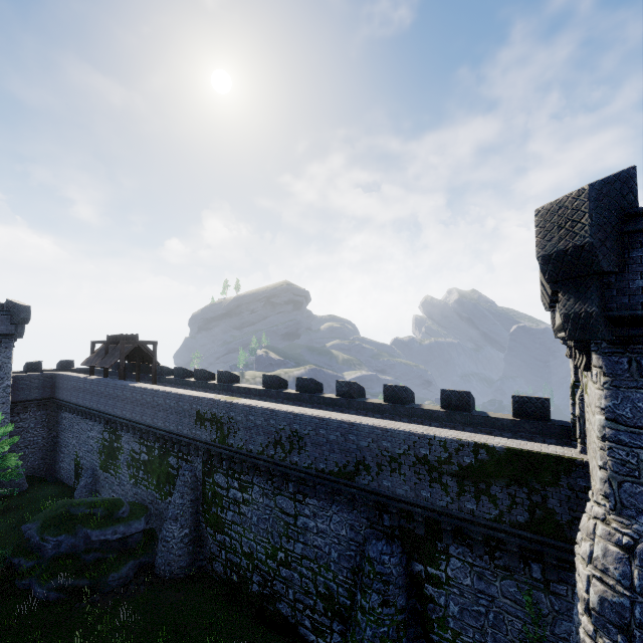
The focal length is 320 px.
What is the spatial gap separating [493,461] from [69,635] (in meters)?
20.5

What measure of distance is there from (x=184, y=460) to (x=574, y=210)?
23002 millimetres

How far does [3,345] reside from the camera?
29.0 meters

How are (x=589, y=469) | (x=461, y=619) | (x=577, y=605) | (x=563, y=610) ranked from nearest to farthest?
(x=577, y=605) < (x=589, y=469) < (x=563, y=610) < (x=461, y=619)

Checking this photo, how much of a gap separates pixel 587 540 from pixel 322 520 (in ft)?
33.9

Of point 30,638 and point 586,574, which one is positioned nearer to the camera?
point 586,574

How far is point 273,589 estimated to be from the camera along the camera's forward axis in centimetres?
1609

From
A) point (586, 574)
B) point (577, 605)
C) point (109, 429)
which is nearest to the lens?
point (586, 574)

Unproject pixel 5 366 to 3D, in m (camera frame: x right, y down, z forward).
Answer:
(-28.56, 4.04, 29.06)

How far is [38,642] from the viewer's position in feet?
46.6

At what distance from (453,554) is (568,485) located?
4.79m

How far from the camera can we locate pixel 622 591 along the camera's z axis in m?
6.30

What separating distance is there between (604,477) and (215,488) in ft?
60.3

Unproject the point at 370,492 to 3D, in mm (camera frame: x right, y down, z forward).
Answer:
(1958, 6885, 12922)

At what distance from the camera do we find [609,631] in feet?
21.3

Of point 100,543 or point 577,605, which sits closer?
point 577,605

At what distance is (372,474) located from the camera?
504 inches

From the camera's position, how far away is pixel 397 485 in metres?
12.2

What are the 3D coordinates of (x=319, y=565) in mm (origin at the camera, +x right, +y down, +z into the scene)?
(-68, 11071, 14609)

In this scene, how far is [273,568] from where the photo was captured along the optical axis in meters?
16.2

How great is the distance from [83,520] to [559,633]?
2387 centimetres

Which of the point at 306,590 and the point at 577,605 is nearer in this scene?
the point at 577,605

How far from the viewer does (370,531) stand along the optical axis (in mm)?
13289
